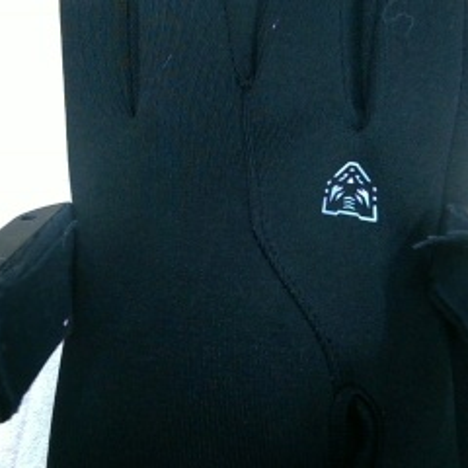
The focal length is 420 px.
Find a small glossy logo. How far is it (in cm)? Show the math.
Position in the image: (351, 192)
Edges: (349, 216), (357, 164)
Apparent size = √((357 - 349)² + (216 - 164)²) = 53 px
Actual size ≈ 1.2 cm
Distance from the camera = focal length · actual size / apparent size = 420 · 1.2 / 53 = 9.5 cm
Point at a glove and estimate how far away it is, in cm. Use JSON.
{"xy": [273, 116], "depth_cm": 9.7}
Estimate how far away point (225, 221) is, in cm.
9.5
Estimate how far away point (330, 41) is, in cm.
10.0
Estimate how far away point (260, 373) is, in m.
0.090
